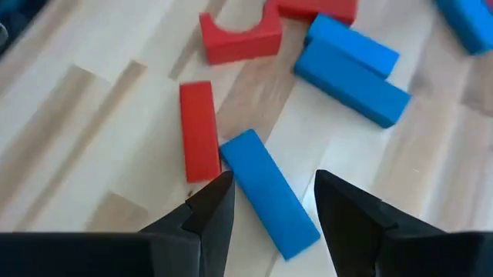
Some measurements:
How wide does the hand have to open to take the red bar located at column 201, row 147? (Unit: meters) Answer: 0.024
How wide must the gripper open to fit around the thin blue block located at column 327, row 68? (Unit: meters) Answer: 0.032
So how long's the thin blue block located at column 327, row 68? (Unit: meters) Answer: 0.089
Measure longest side of the red bar located at column 201, row 147. (Unit: meters) Answer: 0.075
how far away is the red bar located at column 201, row 147 from the thin blue block located at column 327, row 68
(Unit: meters) Answer: 0.115
